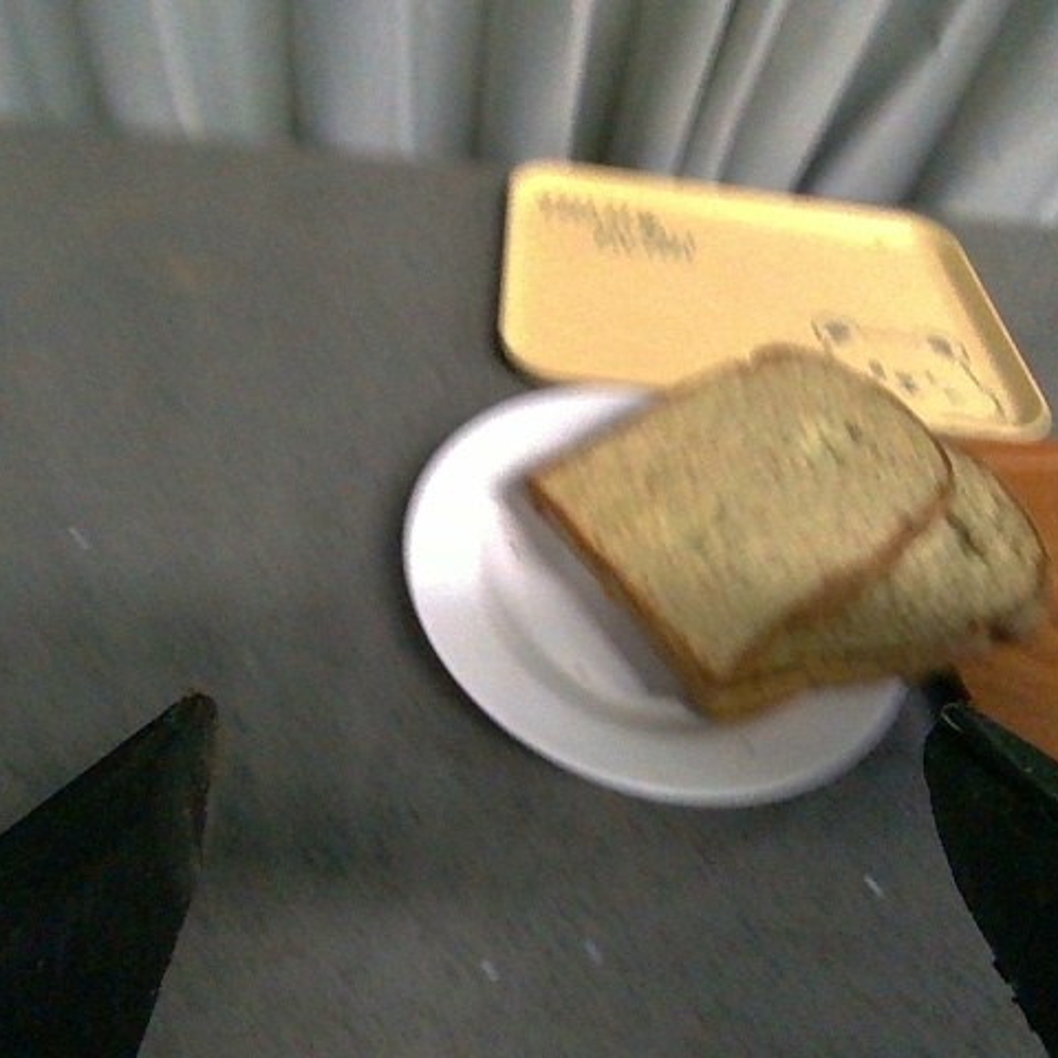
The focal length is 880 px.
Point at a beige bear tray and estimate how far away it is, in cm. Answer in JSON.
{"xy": [644, 281], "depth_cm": 53.4}
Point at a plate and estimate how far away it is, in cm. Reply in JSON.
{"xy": [560, 666], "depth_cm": 33.8}
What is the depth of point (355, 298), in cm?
49.1
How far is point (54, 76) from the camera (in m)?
0.582
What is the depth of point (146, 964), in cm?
8.5
